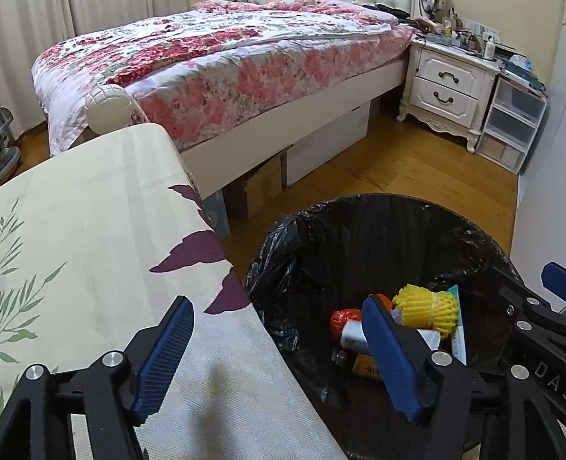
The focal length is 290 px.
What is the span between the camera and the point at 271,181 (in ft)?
3.497

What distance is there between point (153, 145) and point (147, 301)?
0.180 meters

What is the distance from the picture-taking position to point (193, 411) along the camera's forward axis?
10.9cm

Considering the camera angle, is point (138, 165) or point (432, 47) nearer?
point (138, 165)

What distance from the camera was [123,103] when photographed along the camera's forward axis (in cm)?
43.2

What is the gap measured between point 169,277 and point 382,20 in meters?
1.592

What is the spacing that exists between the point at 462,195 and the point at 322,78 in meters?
0.837

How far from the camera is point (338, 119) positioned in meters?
1.210

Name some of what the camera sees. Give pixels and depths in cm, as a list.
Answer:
- tabletop (98, 224): 18.5 cm

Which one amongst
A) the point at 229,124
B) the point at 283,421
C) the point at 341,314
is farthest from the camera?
the point at 229,124

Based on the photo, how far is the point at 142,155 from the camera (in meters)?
0.250

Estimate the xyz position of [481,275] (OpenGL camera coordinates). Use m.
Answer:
(0.216, -0.050, -0.262)

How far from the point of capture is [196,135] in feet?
2.140

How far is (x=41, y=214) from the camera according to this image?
192 mm

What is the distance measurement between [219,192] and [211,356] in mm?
781

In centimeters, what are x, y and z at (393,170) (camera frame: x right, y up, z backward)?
(52.5, 28.1, -129.8)

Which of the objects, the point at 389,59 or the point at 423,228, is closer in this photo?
the point at 423,228

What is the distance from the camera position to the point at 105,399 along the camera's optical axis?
5.3cm
